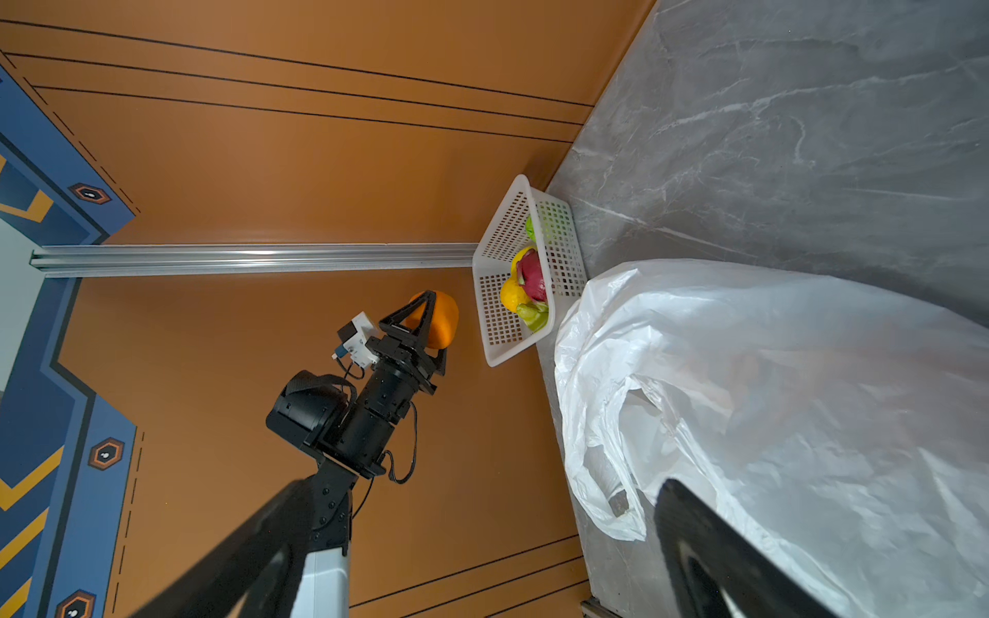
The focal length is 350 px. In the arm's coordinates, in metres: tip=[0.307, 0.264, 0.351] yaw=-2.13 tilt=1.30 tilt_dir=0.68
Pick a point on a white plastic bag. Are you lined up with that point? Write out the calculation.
White plastic bag: at (812, 402)
Spot straight below the gripper: right of the picture
Error right in the picture ≈ -0.038 m
Error up in the picture ≈ -0.018 m
Picture right, in the arm's axes = (cos(yaw), sin(yaw)) = (cos(-2.13), sin(-2.13)) = (-0.531, -0.848)
Picture up, in the arm's axes = (-sin(yaw), cos(yaw)) = (0.848, -0.531)
Move = error right * picture right + error up * picture up = -0.038 * (-0.531, -0.848) + (-0.018) * (0.848, -0.531) = (0.005, 0.042) m
New position = tip + move = (0.307, 0.264) + (0.005, 0.042) = (0.312, 0.306) m
Length of the move = sqrt(0.005^2 + 0.042^2) = 0.042 m
Lined up (within 0.02 m)? 0.042 >= 0.02, so no
